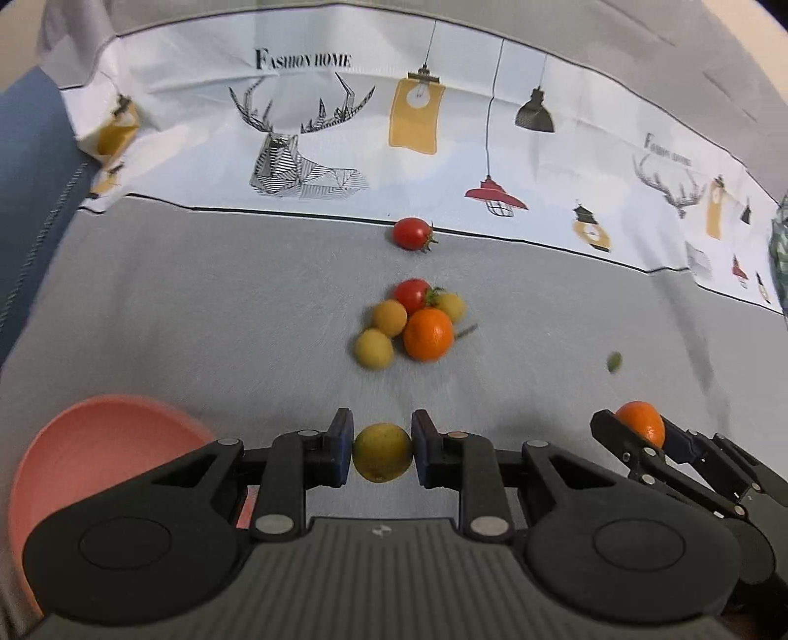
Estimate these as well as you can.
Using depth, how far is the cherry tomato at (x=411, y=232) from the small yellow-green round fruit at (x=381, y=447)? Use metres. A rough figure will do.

0.23 m

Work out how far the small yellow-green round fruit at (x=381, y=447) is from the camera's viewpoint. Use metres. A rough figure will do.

0.12 m

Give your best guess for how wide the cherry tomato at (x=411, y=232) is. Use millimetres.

35 mm

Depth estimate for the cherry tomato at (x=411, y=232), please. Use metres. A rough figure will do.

0.32 m

